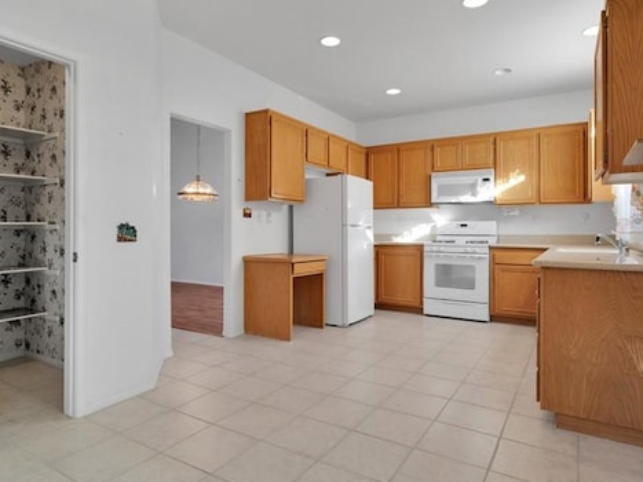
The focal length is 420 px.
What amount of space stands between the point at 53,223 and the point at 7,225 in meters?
0.30

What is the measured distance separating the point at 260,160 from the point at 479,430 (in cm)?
302

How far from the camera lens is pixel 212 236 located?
8.04 m

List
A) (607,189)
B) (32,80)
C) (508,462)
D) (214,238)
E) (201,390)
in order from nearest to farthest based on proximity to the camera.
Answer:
(508,462) → (201,390) → (32,80) → (607,189) → (214,238)

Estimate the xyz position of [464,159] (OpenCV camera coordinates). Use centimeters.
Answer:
(184, -107, 542)

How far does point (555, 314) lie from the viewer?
7.89 feet

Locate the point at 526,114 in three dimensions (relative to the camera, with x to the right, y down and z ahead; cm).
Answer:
(260, -161, 534)

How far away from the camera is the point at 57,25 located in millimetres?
2277

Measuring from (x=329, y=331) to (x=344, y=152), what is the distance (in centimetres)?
238

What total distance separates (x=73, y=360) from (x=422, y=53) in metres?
3.75

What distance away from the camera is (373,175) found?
6086 mm

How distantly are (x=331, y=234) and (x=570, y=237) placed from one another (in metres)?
2.95

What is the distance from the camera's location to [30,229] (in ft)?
11.8

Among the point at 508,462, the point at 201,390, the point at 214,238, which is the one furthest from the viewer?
the point at 214,238

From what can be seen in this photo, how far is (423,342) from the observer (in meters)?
4.14

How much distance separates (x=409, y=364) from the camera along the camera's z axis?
348 cm

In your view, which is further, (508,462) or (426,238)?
(426,238)

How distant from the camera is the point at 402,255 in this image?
5.62 metres

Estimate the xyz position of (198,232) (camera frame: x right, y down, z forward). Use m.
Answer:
(-2.45, -0.19, 8.25)

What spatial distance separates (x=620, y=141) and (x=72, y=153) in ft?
9.58

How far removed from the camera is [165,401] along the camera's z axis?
8.81 ft

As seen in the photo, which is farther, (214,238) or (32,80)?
(214,238)

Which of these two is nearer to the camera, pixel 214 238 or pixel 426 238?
pixel 426 238
